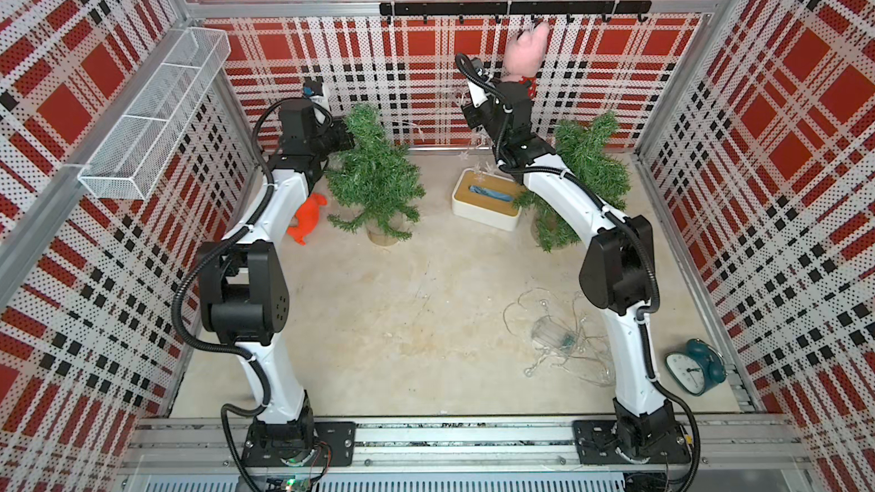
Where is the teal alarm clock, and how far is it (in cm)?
(696, 368), 77.0 cm
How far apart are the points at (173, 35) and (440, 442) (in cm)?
99.1
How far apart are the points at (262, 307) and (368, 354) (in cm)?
39.8
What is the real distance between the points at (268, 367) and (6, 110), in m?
0.492
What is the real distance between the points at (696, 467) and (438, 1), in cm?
102.6
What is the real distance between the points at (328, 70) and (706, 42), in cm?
92.2
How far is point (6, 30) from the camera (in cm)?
54.9
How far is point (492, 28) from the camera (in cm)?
98.7
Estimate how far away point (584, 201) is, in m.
0.620
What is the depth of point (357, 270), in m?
0.988
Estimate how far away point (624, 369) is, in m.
0.635
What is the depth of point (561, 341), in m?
0.869
